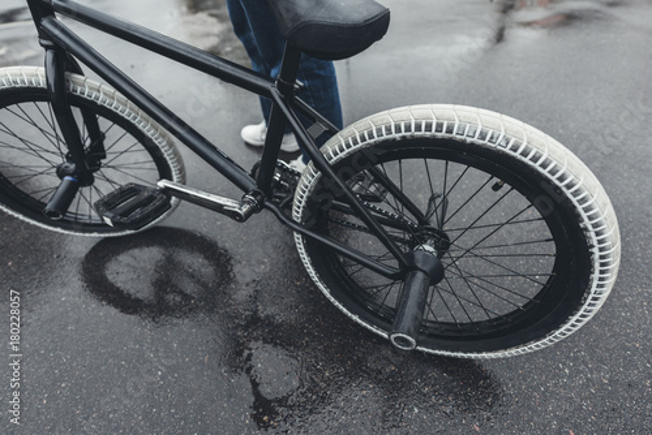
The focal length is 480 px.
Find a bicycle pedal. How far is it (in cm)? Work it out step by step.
Pixel: (132, 206)
Endpoints: (95, 210), (168, 201)
Size in pixels = sqrt((168 - 95)^2 + (210 - 201)^2) = 74 px
True size: about 12.7 cm
Depth = focal length * true size / size in pixels = 480 * 12.7 / 74 = 82.4 cm
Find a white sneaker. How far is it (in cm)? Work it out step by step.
Pixel: (262, 132)
Endpoints: (241, 130), (297, 145)
Size in pixels = sqrt((297 - 241)^2 + (145 - 130)^2) = 58 px
True size: about 13.3 cm
Depth = focal length * true size / size in pixels = 480 * 13.3 / 58 = 110.1 cm
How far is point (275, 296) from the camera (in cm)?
82.2
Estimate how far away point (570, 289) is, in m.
0.59
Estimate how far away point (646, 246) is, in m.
0.87
